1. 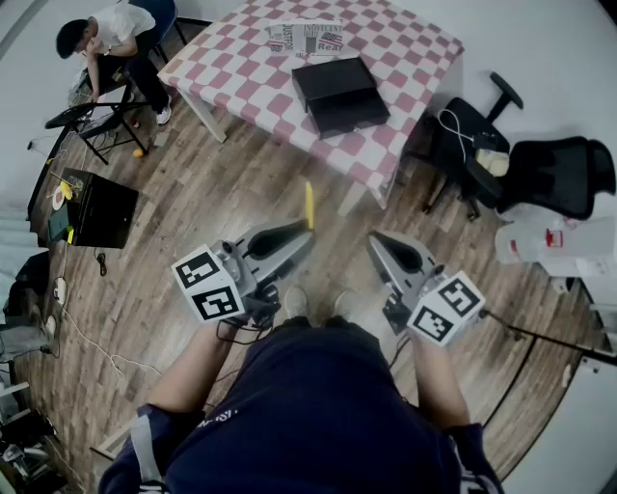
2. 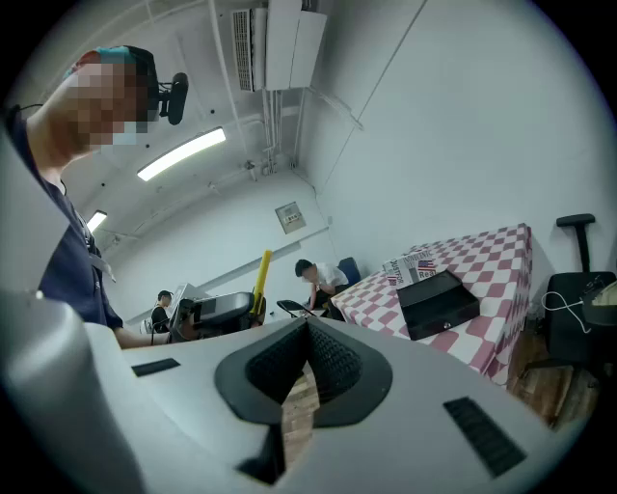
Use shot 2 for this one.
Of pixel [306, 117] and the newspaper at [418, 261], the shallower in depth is the newspaper at [418, 261].
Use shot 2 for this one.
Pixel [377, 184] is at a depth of 142 centimeters.
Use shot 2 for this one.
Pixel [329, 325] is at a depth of 9 centimeters.
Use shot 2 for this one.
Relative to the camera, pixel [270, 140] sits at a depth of 214 centimeters.
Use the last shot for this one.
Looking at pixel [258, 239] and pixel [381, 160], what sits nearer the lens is pixel [381, 160].
